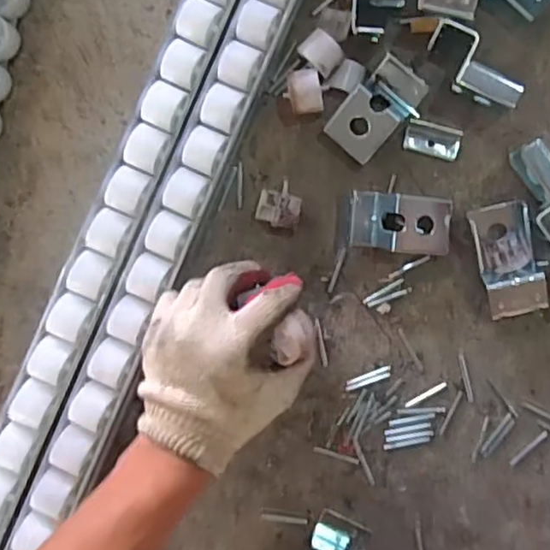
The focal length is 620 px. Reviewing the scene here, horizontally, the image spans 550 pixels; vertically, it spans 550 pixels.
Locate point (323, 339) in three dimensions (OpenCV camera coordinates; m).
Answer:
(0.042, 0.050, 0.522)

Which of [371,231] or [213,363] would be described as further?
[371,231]

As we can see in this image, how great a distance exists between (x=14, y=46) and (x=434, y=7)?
1.138ft

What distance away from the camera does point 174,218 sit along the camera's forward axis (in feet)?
1.619

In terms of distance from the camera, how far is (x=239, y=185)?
518mm

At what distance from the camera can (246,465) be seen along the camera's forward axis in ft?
1.790

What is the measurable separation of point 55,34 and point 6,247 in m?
0.185

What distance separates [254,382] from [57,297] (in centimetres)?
18.0

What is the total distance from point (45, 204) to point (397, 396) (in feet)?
1.097

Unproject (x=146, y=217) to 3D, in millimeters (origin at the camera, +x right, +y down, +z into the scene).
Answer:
(-97, -47, 494)

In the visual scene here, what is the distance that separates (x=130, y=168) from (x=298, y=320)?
0.175 meters

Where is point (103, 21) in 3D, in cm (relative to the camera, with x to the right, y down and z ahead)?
(-14.4, -21.5, 52.0)

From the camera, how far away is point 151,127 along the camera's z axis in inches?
18.99

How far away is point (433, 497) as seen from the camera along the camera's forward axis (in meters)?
0.523

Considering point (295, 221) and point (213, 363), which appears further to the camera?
point (295, 221)

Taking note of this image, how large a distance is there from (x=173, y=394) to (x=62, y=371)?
0.388 feet

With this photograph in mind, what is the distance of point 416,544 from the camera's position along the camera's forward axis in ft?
1.723

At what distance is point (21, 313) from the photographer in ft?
1.849

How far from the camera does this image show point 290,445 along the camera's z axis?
21.03 inches

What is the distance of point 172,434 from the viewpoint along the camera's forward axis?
44.7cm
